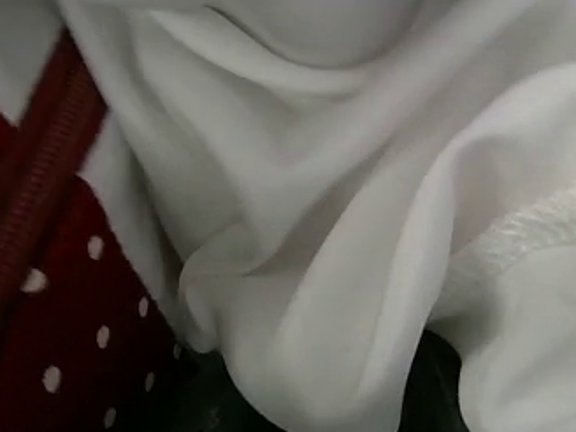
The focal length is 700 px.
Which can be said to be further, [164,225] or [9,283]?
[164,225]

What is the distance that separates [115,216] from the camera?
92 mm

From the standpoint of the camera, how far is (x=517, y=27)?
0.280ft

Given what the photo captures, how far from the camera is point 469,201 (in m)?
0.084

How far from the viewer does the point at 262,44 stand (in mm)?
89

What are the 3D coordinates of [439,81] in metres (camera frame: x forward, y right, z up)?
(0.087, 0.019, 0.017)

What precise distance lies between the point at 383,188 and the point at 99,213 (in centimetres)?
3.5

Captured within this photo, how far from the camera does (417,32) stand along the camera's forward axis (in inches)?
3.52

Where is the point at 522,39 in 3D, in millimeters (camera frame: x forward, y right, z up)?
(86, 30, 22)

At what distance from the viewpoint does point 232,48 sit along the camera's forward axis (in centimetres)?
8.8

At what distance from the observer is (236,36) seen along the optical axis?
0.289 ft

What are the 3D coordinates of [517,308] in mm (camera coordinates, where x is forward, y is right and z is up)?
(81, 28, -11)

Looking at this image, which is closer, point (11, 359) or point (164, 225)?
point (11, 359)

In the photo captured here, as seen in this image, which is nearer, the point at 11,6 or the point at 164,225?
the point at 11,6

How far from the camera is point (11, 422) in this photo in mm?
76

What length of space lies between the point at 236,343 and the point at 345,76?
1.56 inches

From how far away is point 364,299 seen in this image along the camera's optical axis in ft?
0.288

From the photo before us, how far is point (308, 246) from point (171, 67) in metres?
0.029
